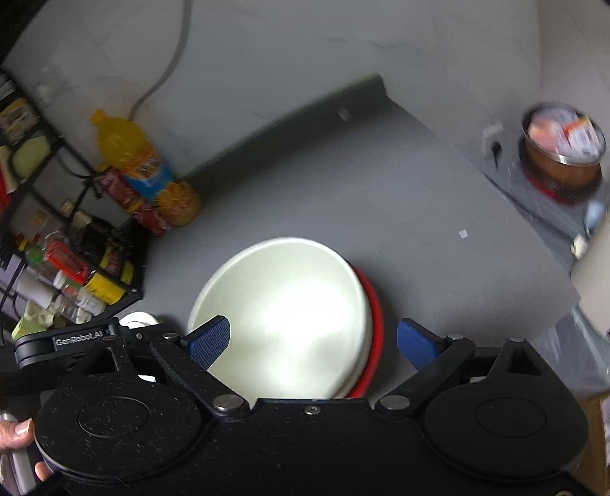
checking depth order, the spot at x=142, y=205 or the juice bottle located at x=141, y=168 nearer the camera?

Pretty sure it's the juice bottle located at x=141, y=168.

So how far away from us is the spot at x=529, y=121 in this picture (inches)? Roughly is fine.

The depth is 18 inches.

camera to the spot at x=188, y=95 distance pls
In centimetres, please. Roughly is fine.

I'd say 42 centimetres.

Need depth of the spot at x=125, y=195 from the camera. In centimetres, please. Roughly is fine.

Looks like 46 centimetres.

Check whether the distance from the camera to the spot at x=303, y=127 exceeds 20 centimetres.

yes

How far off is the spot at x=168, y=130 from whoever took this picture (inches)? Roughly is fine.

It's roughly 18 inches from the lens.

